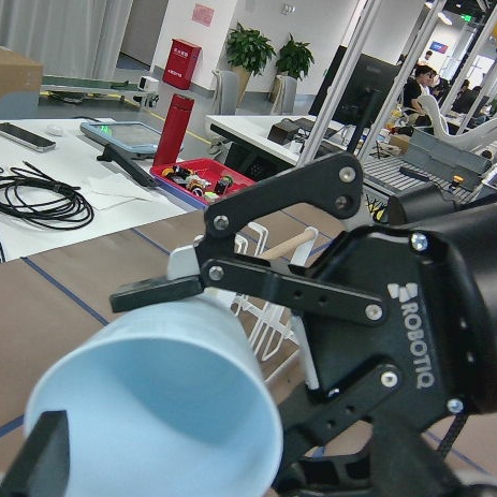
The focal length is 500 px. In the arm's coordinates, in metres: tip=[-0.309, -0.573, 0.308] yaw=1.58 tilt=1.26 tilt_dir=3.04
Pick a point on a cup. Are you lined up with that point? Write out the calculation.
Cup: pixel (174, 417)
Spot straight below the gripper: (200, 475)
Error right in the image ≈ -0.010 m
Error up in the image ≈ 0.021 m
Image right, in the arm's axes = (cos(yaw), sin(yaw)) = (cos(1.58), sin(1.58)) = (-0.009, 1.000)
Image up, in the arm's axes = (-sin(yaw), cos(yaw)) = (-1.000, -0.009)
Move = error right × image right + error up × image up = -0.010 × (-0.009, 1.000) + 0.021 × (-1.000, -0.009) = (-0.021, -0.010) m
Goal = tip + move = (-0.309, -0.573) + (-0.021, -0.010) = (-0.330, -0.583) m
Distance to move = √((-0.021)² + (-0.010)²) = 0.023 m
Lined up (within 0.02 m)? 0.023 ≥ 0.02, so no
